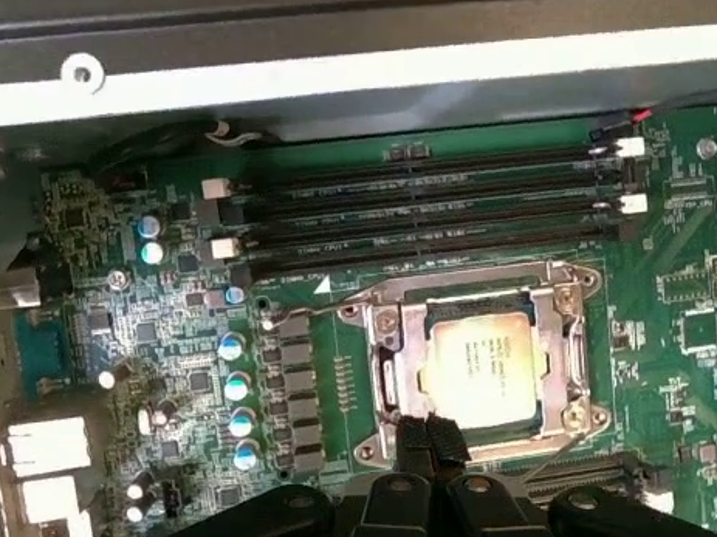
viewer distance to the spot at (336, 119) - 22 centimeters
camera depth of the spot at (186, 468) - 24 centimeters
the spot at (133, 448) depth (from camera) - 23 centimeters
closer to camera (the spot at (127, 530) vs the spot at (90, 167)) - the spot at (90, 167)
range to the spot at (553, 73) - 8 centimeters
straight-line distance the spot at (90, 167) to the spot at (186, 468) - 12 centimeters
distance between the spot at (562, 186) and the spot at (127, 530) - 21 centimeters
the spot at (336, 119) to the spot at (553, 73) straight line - 15 centimeters
